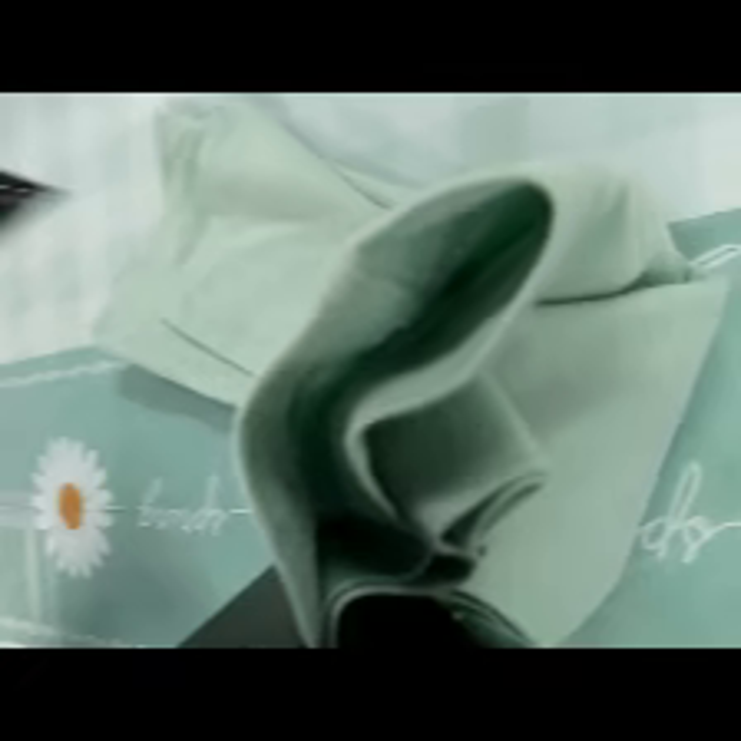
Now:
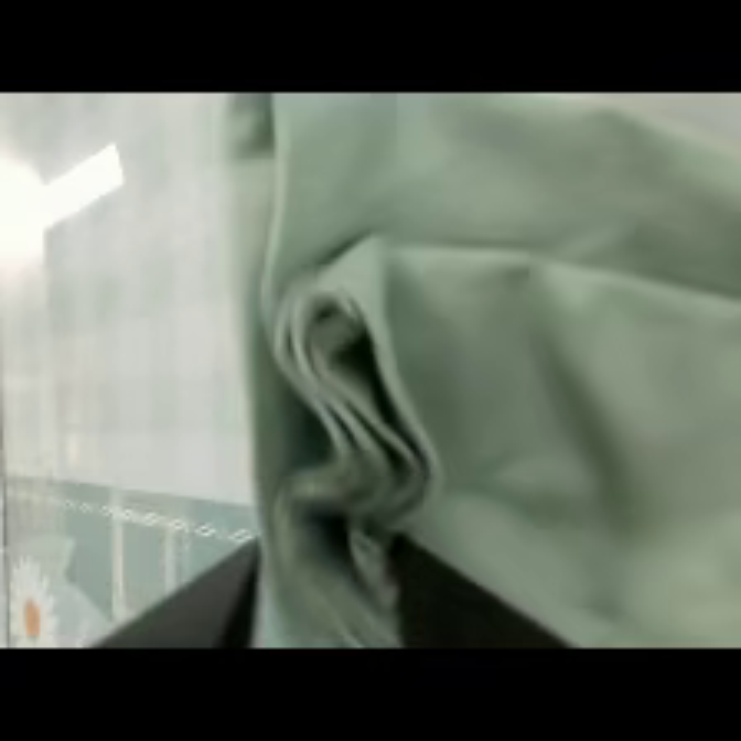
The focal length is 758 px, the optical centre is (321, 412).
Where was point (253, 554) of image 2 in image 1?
on the gripper
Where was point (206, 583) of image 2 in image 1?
on the gripper
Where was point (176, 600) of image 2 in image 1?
on the gripper
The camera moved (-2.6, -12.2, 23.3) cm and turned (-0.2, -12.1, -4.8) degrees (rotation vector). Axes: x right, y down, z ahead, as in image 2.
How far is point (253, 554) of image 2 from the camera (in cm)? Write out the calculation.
Match in image 1: it moves with the camera, so can't triangulate
Depth by eye ≈ 18.0 cm
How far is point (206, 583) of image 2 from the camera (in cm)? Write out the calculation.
Match in image 1: it moves with the camera, so can't triangulate
Depth by eye ≈ 15.9 cm
